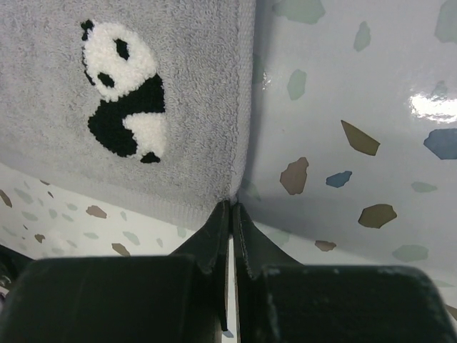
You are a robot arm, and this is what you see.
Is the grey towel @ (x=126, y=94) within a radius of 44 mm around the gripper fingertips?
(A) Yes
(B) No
(B)
